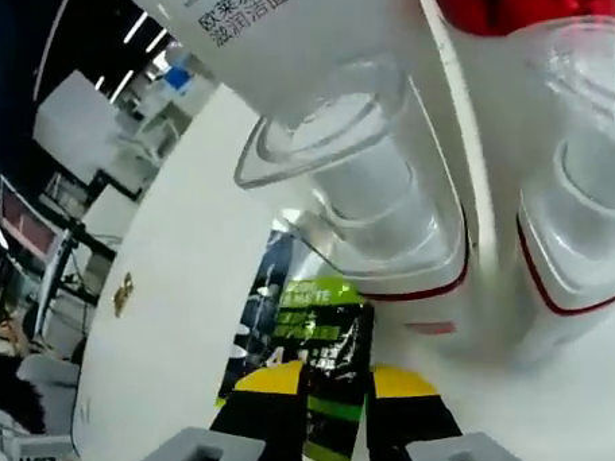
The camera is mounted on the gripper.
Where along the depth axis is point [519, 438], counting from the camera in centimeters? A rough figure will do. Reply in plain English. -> The camera is 7 cm from point [519, 438].
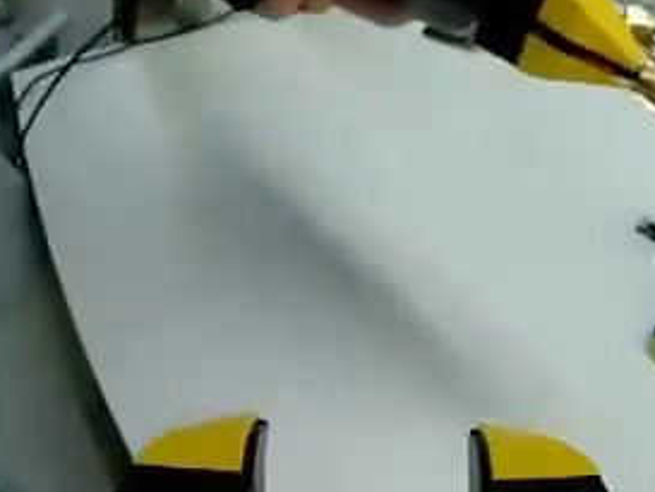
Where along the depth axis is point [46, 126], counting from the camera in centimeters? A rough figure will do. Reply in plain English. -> The camera is 34 cm from point [46, 126].
